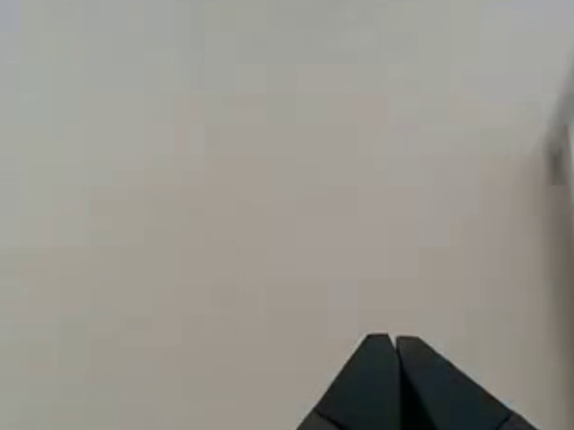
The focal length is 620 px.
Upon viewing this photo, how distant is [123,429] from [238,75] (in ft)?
0.751

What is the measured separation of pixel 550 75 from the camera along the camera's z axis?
1.259 ft

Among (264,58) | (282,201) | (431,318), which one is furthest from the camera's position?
(264,58)

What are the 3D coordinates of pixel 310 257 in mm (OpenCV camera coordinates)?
(14, 24, 350)

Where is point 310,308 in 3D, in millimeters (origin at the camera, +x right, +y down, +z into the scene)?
(14, 52, 337)

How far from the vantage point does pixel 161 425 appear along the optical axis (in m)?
0.319

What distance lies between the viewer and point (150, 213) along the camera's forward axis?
1.234ft

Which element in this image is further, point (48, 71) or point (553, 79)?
point (48, 71)

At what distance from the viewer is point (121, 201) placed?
1.255 feet

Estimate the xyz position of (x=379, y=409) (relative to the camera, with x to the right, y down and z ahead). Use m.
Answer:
(0.011, 0.024, 0.074)

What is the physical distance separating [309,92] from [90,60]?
0.501 ft

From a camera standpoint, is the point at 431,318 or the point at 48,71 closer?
the point at 431,318

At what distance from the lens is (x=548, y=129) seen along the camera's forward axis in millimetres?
367

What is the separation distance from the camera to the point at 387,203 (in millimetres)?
359

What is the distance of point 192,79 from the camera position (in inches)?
16.45

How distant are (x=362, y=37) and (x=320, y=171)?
0.105 m

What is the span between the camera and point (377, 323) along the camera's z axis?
0.327m

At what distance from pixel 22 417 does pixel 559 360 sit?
281 millimetres

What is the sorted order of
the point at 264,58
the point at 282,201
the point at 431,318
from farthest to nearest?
the point at 264,58 > the point at 282,201 > the point at 431,318

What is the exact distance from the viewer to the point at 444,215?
351 mm

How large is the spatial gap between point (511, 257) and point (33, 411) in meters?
0.270

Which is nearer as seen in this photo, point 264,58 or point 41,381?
point 41,381

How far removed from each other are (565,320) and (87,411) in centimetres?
25.7
